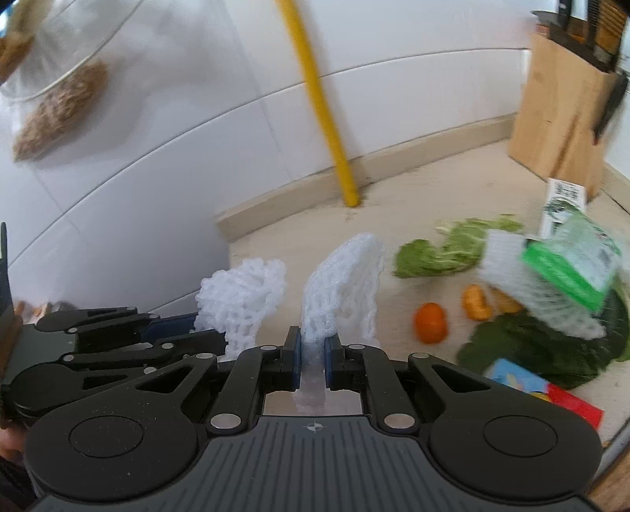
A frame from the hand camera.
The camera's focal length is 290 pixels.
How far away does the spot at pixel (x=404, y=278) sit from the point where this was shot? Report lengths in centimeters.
28.8
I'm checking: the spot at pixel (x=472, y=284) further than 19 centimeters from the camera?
Yes.
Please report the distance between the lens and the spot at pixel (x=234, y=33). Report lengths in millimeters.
239
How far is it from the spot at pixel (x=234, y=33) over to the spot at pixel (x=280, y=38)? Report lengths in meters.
0.053
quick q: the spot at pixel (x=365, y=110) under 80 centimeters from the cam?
Yes.
